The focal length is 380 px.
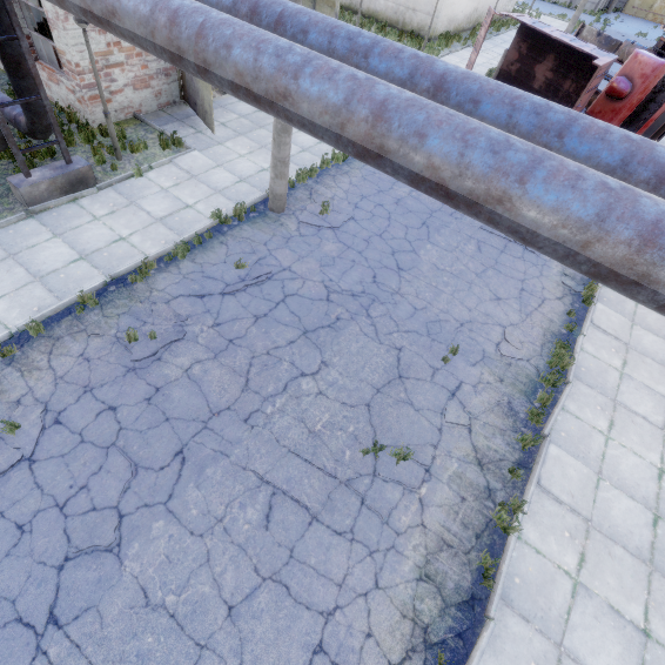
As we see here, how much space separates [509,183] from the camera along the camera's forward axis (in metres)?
2.43

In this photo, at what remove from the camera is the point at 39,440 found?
19.1ft

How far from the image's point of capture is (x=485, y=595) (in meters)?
5.71

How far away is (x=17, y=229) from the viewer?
835 centimetres

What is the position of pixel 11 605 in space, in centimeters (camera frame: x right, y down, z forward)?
(-400, 339, 466)

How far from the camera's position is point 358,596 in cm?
541

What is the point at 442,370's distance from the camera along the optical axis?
804 cm

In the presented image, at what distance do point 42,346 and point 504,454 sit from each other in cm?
875

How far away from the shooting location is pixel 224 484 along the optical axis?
19.5 feet

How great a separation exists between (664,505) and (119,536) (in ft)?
30.0

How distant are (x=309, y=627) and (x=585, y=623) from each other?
158 inches

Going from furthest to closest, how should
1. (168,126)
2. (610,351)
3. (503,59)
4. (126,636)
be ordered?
(503,59), (168,126), (610,351), (126,636)

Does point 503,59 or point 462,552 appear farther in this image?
point 503,59

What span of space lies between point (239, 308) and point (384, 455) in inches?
166

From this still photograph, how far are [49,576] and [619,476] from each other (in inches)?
368

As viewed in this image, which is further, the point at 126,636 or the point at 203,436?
the point at 203,436

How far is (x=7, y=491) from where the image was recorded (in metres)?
5.35

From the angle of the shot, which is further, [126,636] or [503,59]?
[503,59]

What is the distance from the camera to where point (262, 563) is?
5.42 metres

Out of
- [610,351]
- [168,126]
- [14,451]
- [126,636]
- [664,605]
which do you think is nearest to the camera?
[126,636]

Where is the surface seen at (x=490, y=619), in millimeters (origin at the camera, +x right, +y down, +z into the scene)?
(2176, 3964, 5429)

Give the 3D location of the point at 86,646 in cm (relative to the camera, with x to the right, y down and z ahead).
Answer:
(-298, 379, 458)

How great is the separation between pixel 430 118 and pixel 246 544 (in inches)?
226
